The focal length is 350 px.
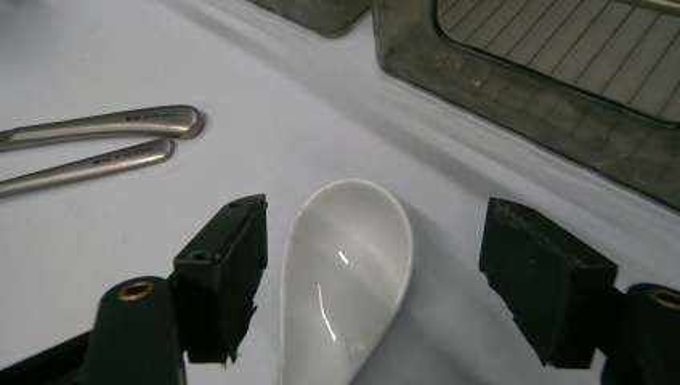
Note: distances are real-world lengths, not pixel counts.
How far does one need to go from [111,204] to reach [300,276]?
0.340 feet

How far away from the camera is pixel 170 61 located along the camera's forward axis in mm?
201

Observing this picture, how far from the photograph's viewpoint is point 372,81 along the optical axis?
0.165m

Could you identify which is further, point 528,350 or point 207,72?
point 207,72

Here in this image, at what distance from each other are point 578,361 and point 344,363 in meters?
0.061

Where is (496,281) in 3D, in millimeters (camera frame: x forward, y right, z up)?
(102, 46, -26)

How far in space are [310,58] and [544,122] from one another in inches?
4.49

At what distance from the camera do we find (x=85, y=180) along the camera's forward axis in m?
0.168

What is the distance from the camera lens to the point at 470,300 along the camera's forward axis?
11.1 centimetres

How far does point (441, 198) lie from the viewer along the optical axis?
0.427 ft

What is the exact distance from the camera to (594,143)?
115 millimetres

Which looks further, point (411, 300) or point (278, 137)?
point (278, 137)

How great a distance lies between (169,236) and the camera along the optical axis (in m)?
0.144

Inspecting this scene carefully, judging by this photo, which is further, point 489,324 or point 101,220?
point 101,220

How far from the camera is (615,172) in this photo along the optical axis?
118mm

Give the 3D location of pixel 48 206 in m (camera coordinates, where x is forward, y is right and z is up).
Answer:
(0.165, -0.138, -0.006)

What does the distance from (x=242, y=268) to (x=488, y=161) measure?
102 mm

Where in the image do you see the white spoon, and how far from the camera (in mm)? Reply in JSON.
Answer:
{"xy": [345, 271], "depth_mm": 115}
